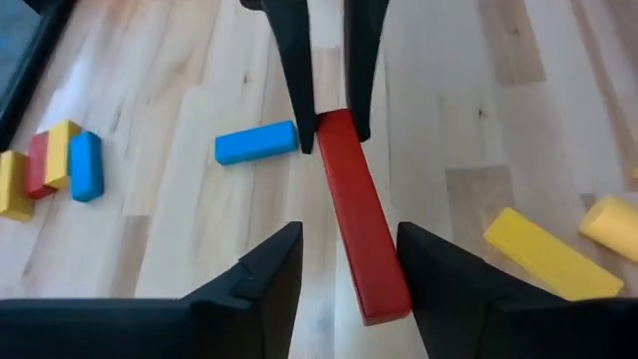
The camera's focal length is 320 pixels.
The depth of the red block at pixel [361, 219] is 10 centimetres.
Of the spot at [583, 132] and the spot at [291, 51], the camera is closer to the spot at [291, 51].
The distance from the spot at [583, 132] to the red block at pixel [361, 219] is 24 centimetres.
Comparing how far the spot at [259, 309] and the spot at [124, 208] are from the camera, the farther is the spot at [124, 208].
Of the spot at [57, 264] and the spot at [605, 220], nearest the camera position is the spot at [605, 220].
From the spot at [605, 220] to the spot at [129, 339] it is 25 centimetres.
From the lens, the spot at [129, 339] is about 4 centimetres away.
